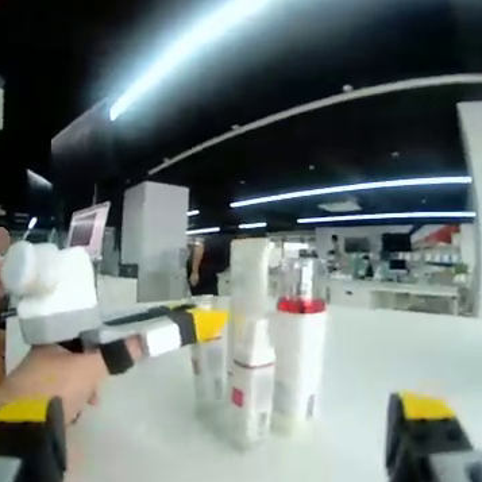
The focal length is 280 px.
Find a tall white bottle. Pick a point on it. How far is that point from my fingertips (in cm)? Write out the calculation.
Where the fingertips would meet: at (246, 391), depth: about 12.8 cm
Tall white bottle: at (253, 371), depth: about 20.6 cm
Forward = object depth - fingertip depth = 20.6 - 12.8 = 7.8 cm
Right of the fingertips: about 1.2 cm
Down from the fingertips: about 1.8 cm
Distance = sqrt(forward^2 + right^2 + down^2) = sqrt(7.8^2 + 1.2^2 + 1.8^2) = 8.1 cm
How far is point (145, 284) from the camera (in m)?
5.113
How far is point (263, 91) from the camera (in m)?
2.512
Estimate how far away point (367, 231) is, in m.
4.830
